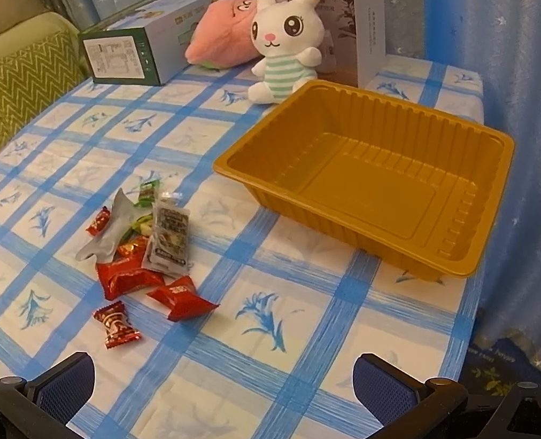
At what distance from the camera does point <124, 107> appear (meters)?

Roughly 0.688 m from the viewpoint.

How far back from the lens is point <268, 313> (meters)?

Around 0.363 m.

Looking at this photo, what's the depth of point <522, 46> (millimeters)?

Its depth is about 537 mm.

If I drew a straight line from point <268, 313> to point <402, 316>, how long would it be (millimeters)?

It's about 124 mm.

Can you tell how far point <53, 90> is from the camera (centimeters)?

130.0 cm.

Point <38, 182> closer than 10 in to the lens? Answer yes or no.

No

